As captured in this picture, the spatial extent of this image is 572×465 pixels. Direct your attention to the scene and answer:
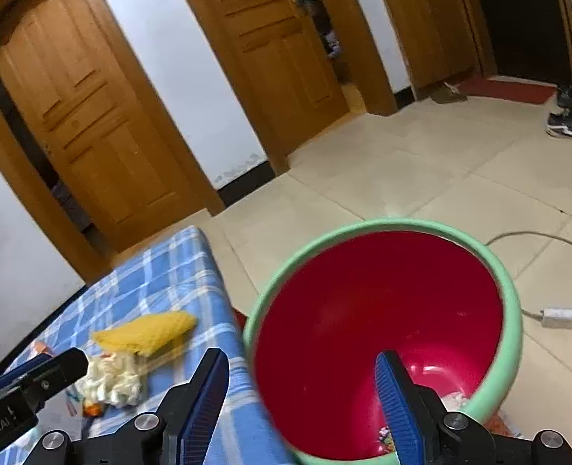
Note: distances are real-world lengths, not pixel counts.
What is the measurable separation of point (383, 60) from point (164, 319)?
2.213 m

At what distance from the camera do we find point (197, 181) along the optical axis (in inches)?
73.48

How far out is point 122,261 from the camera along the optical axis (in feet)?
6.816

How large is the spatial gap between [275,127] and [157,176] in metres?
0.824

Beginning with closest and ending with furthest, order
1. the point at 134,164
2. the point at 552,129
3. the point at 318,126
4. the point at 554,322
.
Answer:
the point at 554,322 → the point at 552,129 → the point at 134,164 → the point at 318,126

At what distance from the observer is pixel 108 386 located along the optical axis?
0.800ft

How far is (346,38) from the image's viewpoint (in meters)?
2.008

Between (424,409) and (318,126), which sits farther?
(318,126)

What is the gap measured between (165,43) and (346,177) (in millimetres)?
1188

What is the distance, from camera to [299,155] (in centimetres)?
213.4

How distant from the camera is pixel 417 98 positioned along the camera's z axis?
215.5cm

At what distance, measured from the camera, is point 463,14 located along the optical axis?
1.905 meters

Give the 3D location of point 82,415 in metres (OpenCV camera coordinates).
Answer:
(-0.206, 0.173, 0.252)

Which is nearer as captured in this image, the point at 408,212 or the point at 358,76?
the point at 408,212

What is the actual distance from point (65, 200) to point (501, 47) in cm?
353.9

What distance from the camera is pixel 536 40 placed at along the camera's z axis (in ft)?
5.197

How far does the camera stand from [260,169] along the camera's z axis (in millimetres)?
1969

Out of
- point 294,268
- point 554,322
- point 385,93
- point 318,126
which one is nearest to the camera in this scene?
point 294,268

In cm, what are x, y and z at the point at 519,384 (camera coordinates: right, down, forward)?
(51.0, 31.9, 54.9)

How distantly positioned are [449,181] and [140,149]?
170.0cm

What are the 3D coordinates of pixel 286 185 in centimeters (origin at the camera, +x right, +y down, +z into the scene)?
(0.2, -26.3, 186.7)

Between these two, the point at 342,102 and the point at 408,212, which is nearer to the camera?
the point at 408,212

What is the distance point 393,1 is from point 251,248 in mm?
1840
